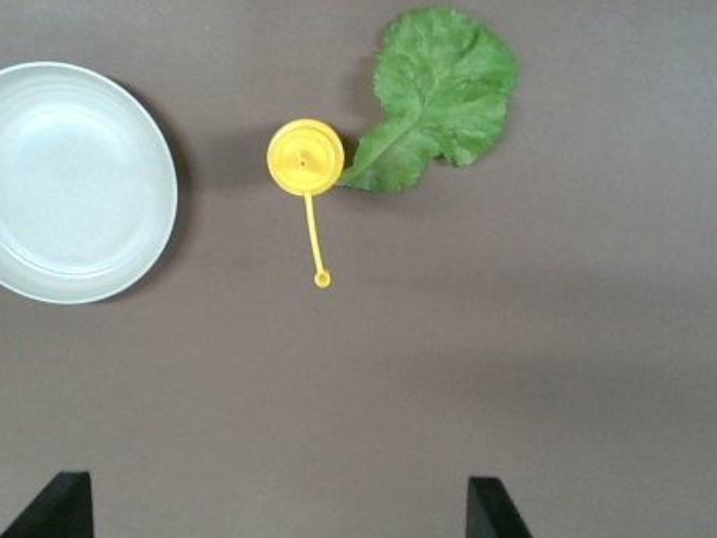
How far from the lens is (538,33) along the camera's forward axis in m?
0.515

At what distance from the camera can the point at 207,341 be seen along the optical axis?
1.869 ft

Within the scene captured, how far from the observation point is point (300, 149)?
1.257ft

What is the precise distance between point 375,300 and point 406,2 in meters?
0.247

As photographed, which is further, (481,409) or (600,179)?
(481,409)

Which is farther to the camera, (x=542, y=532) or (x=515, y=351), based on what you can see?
(x=542, y=532)

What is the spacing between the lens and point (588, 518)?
0.623 metres

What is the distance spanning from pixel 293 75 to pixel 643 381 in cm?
40.9

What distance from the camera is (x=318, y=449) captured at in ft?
1.962

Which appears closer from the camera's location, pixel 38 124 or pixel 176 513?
pixel 38 124

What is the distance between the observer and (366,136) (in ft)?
1.647

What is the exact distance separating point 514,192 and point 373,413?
9.17 inches

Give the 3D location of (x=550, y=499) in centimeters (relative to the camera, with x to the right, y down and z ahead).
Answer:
(18.1, 21.7, 61.7)

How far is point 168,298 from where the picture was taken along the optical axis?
1.834 ft

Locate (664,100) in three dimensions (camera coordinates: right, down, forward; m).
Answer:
(0.249, -0.138, 0.529)

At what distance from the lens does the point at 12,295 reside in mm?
554

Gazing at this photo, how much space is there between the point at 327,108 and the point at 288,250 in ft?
0.408
